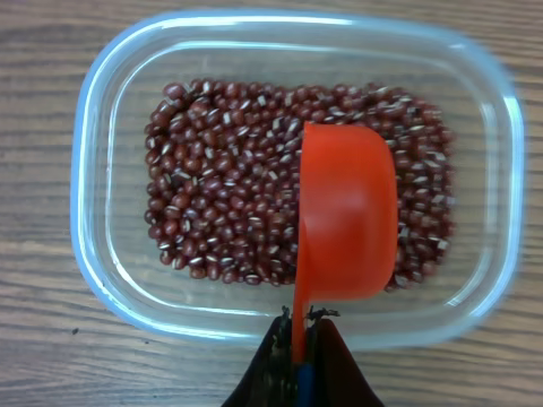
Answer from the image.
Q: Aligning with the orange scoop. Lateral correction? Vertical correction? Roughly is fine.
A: 10 mm to the right; 26 mm up.
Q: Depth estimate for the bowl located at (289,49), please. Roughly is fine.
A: Around 197 mm.
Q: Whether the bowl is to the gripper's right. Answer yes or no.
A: No.
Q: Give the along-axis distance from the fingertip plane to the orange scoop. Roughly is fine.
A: Around 15 mm.
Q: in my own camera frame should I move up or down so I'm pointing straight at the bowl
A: Up.
